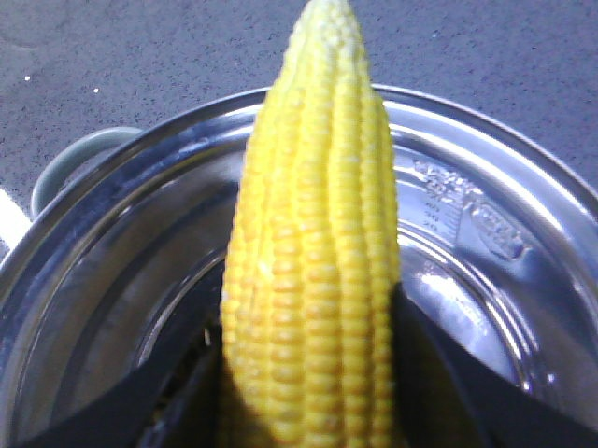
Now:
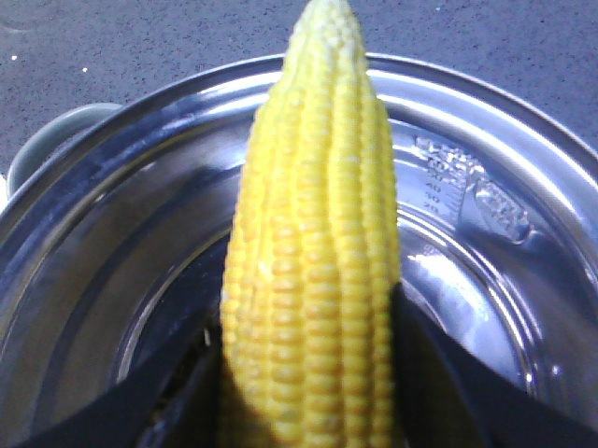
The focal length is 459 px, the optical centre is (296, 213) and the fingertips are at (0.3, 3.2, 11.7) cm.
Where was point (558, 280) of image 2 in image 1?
[552, 296]
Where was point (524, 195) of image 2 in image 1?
[517, 216]
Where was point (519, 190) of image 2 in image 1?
[512, 212]
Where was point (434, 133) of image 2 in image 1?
[432, 157]
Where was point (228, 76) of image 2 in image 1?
[239, 103]
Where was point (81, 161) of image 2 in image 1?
[103, 182]
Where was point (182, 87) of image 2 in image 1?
[197, 113]
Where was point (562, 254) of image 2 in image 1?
[555, 270]
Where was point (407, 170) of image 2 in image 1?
[408, 190]
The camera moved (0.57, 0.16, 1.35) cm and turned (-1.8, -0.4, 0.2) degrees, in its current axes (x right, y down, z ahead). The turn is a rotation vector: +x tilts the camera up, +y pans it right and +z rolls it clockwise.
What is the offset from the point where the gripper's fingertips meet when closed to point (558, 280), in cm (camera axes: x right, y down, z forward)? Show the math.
In image 1: (552, 296)
Lens distortion: small
Without the rotation = (552, 296) rotated by (1.8, 0.4, -0.2) degrees = (555, 281)
Shift in x = 555 - 558 = -3 px, too small to triangulate
Estimated depth: about 15.2 cm
Right of the camera = (x - centre x) * depth / focal length = (558 - 296) * 15.2 / 459 = 8.7 cm
Down from the camera = (y - centre y) * depth / focal length = (280 - 213) * 15.2 / 459 = 2.2 cm
Offset = (right, down, depth) - fingertips = (8.7, 2.2, 15.2) - (0.3, 3.2, 11.7) = (8.4, -1.0, 3.5) cm
Between the fingers? no
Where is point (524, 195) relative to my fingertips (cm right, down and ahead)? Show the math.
In image 1: (517, 216)
Lens distortion: small
Without the rotation = (517, 216) rotated by (1.8, 0.4, -0.2) degrees = (521, 201)
Shift in y = 201 - 195 = 6 px, too small to triangulate
Estimated depth: about 15.8 cm
Right of the camera = (x - centre x) * depth / focal length = (524 - 296) * 15.8 / 459 = 7.8 cm
Down from the camera = (y - centre y) * depth / focal length = (195 - 213) * 15.8 / 459 = -0.6 cm
Offset = (right, down, depth) - fingertips = (7.8, -0.6, 15.8) - (0.3, 3.2, 11.7) = (7.5, -3.8, 4.1) cm
Between the fingers? no
